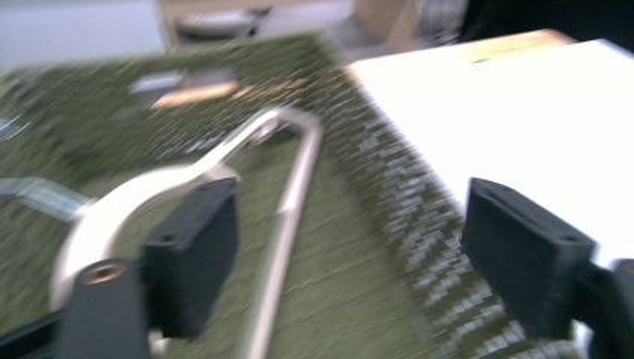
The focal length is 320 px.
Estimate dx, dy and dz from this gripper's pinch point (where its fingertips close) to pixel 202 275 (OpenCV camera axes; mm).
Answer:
(-36, 15, -39)

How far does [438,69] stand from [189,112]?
42.1cm

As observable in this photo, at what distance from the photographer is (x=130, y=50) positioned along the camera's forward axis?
3.900ft

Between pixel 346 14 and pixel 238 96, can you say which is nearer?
pixel 238 96

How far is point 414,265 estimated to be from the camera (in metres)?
0.236

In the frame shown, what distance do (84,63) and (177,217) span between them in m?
0.254

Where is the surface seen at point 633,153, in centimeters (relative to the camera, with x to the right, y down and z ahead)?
(39.3, -3.1, 39.8)

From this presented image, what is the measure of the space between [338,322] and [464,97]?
365 millimetres

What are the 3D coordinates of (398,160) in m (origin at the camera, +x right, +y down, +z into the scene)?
(0.058, -0.012, 0.225)

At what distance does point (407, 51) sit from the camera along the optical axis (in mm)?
1773

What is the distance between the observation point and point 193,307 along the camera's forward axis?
0.069 m

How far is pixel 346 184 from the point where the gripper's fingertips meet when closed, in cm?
21.4

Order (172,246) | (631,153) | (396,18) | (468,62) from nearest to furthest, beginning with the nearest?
1. (172,246)
2. (631,153)
3. (468,62)
4. (396,18)

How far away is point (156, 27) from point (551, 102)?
1.269 metres

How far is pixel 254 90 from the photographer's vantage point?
12.74 inches

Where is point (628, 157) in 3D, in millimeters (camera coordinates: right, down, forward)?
(381, -25, 392)

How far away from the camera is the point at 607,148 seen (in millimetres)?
401

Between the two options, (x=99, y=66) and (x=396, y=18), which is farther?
(x=396, y=18)

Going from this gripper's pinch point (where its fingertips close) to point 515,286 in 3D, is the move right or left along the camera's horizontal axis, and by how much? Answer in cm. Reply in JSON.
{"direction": "right", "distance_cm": 3.6}

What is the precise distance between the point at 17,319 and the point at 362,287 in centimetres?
22.5

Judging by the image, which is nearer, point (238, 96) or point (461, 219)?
point (461, 219)

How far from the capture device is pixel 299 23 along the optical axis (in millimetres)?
1959

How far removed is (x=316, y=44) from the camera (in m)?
0.307

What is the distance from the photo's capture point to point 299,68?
32.9 centimetres

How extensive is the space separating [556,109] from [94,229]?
0.553 meters

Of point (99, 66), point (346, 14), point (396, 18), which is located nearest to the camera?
point (99, 66)

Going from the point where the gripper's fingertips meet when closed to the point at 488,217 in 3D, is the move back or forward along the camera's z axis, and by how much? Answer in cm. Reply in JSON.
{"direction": "back", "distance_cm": 2.9}
